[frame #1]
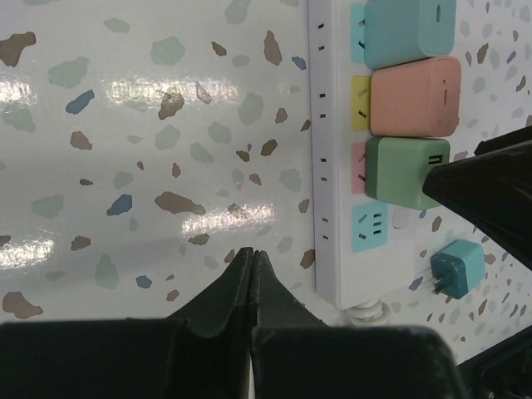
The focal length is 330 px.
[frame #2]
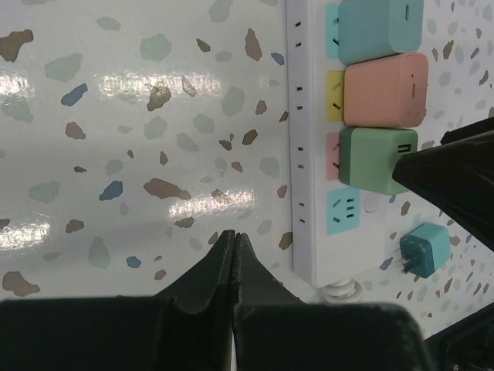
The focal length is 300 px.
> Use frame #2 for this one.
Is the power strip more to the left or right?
right
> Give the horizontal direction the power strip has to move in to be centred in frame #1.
left
